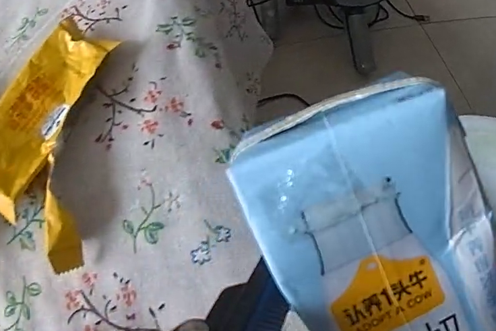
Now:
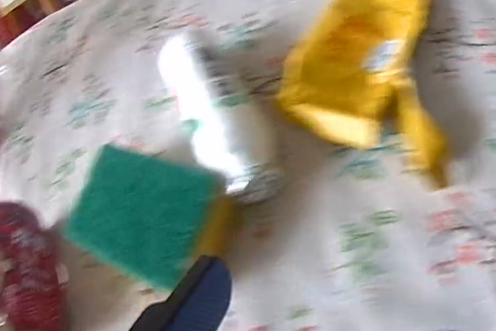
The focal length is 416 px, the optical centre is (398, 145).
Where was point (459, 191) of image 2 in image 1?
[90, 272]
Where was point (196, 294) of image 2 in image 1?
on the gripper
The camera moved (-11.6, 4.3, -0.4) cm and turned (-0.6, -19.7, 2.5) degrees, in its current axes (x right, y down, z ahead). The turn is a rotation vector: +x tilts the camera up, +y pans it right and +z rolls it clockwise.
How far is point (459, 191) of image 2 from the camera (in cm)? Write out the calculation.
Same point in image 1: (90, 272)
Lens distortion: too large to triangulate
Depth ≈ 19.9 cm
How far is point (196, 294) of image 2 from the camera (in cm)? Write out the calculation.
Same point in image 1: it moves with the camera, so can't triangulate
Depth ≈ 8.5 cm
